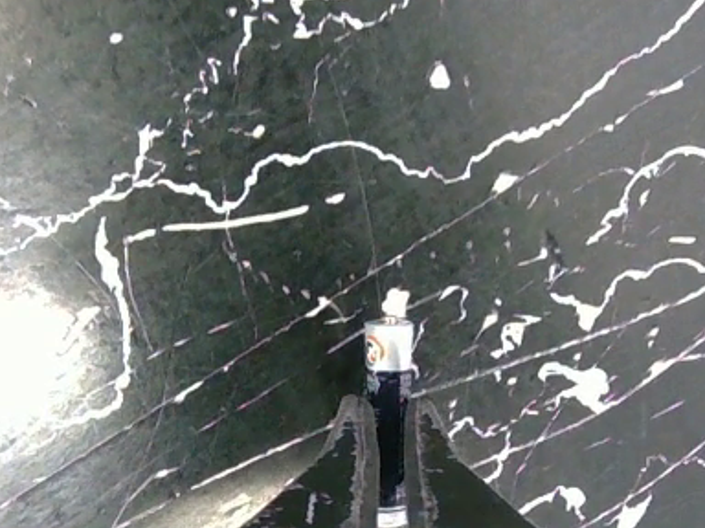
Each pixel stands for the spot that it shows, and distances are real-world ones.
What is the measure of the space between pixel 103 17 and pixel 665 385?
0.154 metres

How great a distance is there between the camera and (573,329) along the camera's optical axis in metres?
0.170

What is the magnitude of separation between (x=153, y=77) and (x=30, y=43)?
21 mm

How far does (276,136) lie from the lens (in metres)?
0.147

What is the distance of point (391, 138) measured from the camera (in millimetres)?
153

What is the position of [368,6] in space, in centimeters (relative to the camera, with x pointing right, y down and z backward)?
(0.3, -5.1, -14.8)

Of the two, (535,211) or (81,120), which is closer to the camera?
(81,120)

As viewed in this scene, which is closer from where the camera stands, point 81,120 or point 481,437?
point 81,120

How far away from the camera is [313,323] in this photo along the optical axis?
15.4 centimetres

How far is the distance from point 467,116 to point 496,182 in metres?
0.016

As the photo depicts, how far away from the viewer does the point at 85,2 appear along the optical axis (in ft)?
0.445

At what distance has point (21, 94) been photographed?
135mm

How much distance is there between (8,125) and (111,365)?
4.8cm

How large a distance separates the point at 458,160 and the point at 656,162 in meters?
0.052

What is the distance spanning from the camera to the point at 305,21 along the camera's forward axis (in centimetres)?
14.6

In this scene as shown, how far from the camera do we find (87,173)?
0.139m

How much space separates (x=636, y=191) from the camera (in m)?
0.170

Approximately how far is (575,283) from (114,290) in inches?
4.04

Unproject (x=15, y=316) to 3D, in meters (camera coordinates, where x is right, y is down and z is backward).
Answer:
(-0.063, 0.010, -0.139)

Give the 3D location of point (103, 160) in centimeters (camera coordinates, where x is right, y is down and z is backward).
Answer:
(-4.6, -1.9, -14.0)
